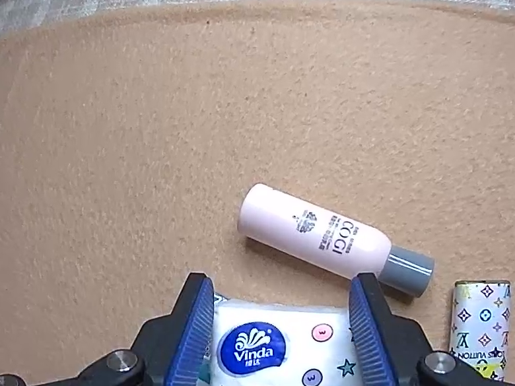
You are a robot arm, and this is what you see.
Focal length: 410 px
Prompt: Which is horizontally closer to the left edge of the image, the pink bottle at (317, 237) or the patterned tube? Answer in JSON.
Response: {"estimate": "the pink bottle"}

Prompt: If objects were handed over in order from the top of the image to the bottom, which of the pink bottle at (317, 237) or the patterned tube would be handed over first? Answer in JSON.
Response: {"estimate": "the pink bottle"}

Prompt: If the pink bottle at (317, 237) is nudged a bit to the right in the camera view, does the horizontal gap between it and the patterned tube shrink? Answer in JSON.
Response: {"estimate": "yes"}

